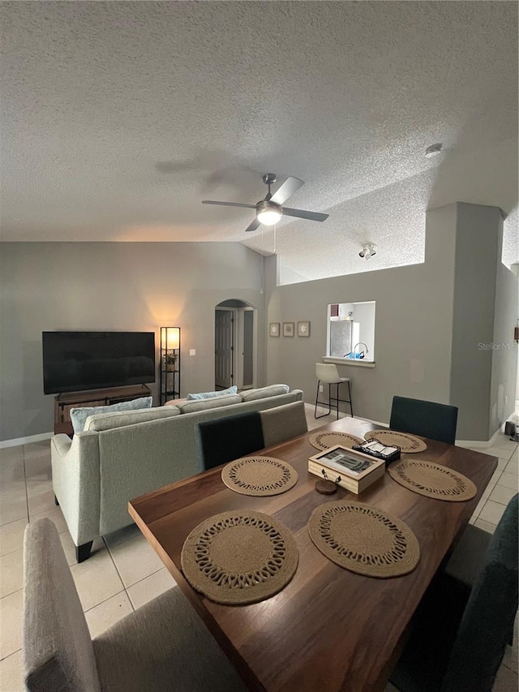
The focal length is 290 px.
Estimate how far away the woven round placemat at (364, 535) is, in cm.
92.4
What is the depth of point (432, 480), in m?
1.285
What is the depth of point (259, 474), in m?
1.303
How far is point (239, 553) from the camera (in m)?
0.848
